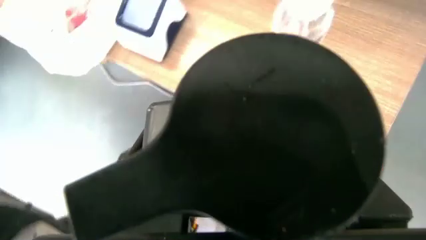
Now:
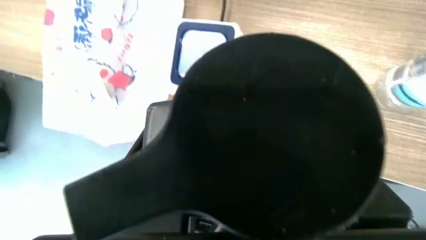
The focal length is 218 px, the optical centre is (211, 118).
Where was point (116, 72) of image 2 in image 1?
[79, 14]
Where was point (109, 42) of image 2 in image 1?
out of view
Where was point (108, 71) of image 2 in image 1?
[73, 11]
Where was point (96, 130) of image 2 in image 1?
[48, 55]
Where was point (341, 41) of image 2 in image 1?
[256, 25]
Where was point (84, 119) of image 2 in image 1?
[40, 43]
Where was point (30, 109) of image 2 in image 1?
[9, 55]
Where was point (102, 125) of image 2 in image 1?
[54, 52]
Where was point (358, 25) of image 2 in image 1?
[270, 15]
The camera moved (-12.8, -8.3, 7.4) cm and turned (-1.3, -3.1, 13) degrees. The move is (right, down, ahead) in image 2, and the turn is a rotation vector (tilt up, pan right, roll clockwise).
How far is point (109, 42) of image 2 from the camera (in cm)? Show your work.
Match in image 1: out of view, so can't triangulate
Depth by eye ≈ 40.0 cm
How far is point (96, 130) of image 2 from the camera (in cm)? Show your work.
Match in image 1: (48, 55)
Lens distortion: small
Corrected for the turn = (48, 55) rotated by (1.3, 3.1, -13) degrees = (55, 88)
Parallax in y = 88 - 130 = -42 px
Pixels from centre = 88 - 118 = -30 px
Depth = (focal length × move down - pixels from centre × move ahead) / parallax = (218 × (-8.3) - (-30) × 7.4) / (-42) = (-1809.4 - (-222)) / (-42) = -1587.4 / (-42) = 37.8 cm
